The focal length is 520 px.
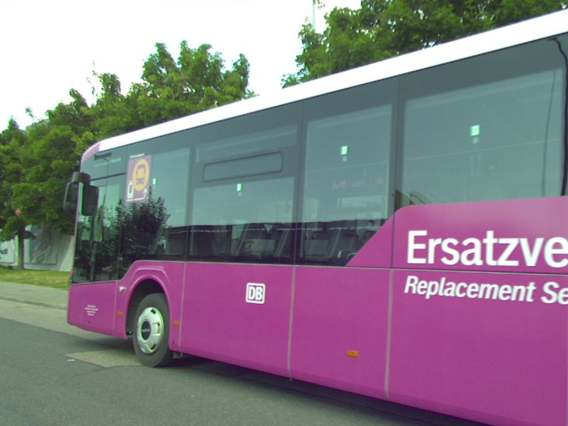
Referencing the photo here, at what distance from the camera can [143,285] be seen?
7.44 meters

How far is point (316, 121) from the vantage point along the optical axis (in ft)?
17.4

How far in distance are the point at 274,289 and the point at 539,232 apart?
267 cm

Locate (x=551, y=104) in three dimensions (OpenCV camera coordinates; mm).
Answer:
(2805, -1101, 5239)

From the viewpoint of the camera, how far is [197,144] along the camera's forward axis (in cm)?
664

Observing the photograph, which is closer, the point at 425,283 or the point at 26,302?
the point at 425,283

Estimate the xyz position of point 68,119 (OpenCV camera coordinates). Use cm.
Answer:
(-941, -398, 2416)

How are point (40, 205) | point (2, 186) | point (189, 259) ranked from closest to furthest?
1. point (189, 259)
2. point (40, 205)
3. point (2, 186)

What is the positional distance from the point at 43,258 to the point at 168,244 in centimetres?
3013

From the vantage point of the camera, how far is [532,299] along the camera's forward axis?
134 inches

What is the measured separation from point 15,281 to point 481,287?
2489 centimetres

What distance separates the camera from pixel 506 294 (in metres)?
3.56

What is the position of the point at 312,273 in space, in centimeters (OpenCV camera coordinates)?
(28, 56, 493)

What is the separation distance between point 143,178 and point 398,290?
176 inches

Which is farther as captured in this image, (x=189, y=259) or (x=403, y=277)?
(x=189, y=259)

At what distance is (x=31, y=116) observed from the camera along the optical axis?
25382 mm

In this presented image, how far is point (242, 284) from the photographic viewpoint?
5655mm

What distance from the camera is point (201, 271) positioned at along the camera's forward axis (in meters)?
6.21

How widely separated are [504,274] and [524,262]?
173 mm

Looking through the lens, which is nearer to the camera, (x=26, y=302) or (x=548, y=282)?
(x=548, y=282)

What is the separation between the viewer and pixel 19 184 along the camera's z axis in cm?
2951

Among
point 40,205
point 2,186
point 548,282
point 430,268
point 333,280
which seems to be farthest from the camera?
point 2,186

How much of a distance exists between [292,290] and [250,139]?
6.17ft
